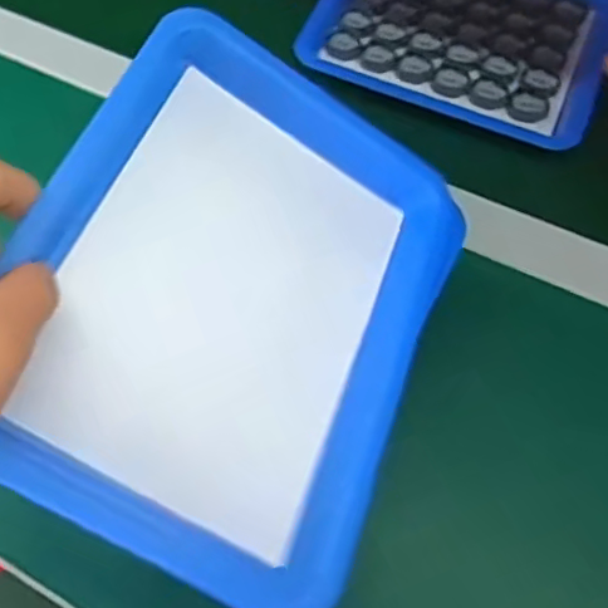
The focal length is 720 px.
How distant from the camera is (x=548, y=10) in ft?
1.839

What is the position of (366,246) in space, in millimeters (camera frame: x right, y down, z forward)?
(30, -33, 373)

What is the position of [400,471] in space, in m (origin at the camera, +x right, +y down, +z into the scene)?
(0.055, 0.094, 0.466)

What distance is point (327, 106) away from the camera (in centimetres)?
35.4

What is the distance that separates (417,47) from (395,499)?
1.076ft

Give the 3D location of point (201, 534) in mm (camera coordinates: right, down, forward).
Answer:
(-41, 83, 292)

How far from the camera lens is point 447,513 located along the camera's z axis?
0.461m

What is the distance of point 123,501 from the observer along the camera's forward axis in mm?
277

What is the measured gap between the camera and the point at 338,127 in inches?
14.18

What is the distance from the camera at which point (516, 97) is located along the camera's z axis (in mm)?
536

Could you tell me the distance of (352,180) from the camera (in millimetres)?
373

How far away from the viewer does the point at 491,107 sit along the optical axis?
532 millimetres

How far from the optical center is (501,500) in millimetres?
457
